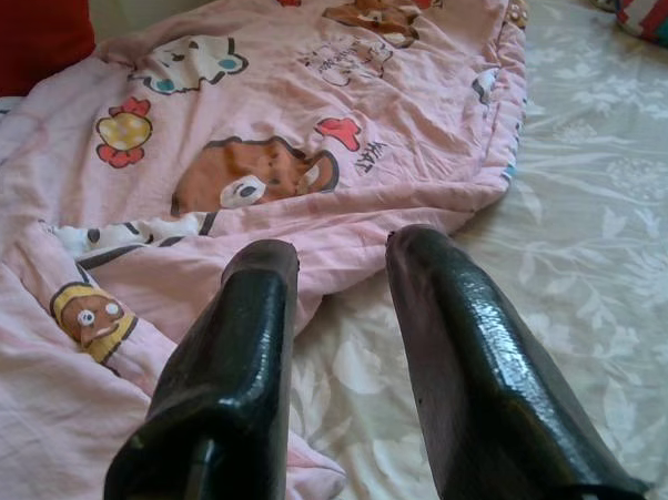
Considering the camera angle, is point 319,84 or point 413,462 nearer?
point 413,462

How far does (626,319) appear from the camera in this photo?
1.359 feet

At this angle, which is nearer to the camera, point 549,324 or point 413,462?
point 413,462

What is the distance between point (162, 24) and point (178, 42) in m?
0.086

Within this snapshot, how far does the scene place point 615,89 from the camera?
0.696 metres

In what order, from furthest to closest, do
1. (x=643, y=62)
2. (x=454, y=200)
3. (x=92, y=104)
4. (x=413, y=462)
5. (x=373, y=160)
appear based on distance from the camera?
(x=643, y=62), (x=92, y=104), (x=373, y=160), (x=454, y=200), (x=413, y=462)

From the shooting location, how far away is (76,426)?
29.3cm

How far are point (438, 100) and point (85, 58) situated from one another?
583 mm

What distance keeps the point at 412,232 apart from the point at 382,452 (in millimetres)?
289

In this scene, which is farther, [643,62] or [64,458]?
[643,62]

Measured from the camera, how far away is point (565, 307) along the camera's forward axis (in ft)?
1.391

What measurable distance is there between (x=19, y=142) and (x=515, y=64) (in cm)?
71.3

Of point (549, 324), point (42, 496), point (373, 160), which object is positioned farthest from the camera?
point (373, 160)

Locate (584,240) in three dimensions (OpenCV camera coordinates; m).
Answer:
(0.275, -0.011, 0.483)

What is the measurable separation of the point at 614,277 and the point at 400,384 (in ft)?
0.848

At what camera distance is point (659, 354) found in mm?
390

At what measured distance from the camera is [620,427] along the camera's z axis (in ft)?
1.139

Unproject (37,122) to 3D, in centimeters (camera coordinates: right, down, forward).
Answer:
(-36.7, -15.8, 54.4)

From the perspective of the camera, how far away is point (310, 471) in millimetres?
308

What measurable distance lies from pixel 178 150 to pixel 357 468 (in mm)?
420

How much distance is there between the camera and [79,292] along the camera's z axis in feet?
1.160

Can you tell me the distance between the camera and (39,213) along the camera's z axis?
1.514 feet

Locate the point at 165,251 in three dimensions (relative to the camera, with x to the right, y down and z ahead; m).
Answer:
(-0.151, 0.001, 0.396)
